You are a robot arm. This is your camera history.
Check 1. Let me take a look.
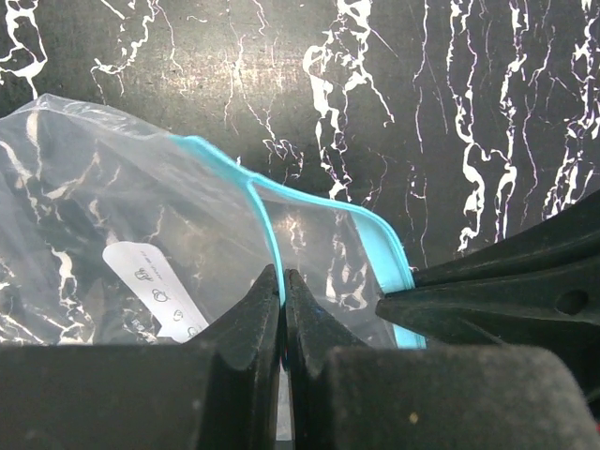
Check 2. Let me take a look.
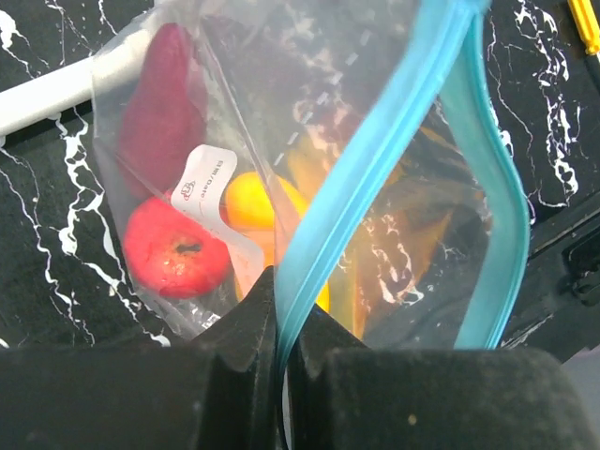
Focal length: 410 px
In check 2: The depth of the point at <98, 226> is 0.304 m.
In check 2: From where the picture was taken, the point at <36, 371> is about 0.031 m away.
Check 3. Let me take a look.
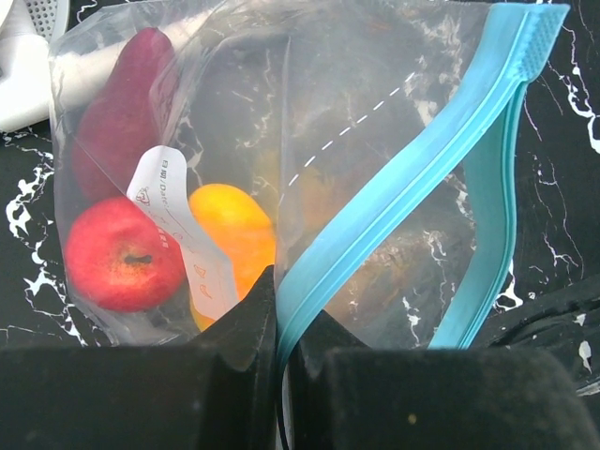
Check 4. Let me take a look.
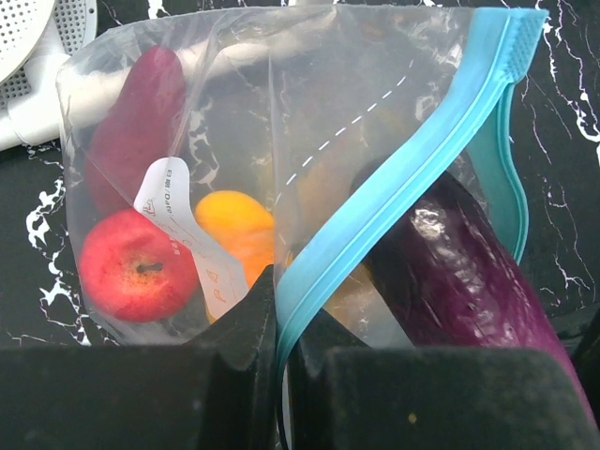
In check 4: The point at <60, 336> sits 0.297 m from the camera.
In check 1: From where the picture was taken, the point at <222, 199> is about 0.293 m away.
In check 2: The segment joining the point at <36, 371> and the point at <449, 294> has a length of 0.409 m.
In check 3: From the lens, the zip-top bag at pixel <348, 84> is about 0.321 m away.
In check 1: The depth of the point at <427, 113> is 0.345 m.
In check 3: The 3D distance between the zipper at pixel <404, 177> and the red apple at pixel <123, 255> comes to 0.208 m.
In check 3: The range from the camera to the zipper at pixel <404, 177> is 0.091 m.
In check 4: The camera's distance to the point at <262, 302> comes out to 0.106 m.
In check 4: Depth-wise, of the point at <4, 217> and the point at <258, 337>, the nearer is the point at <258, 337>.
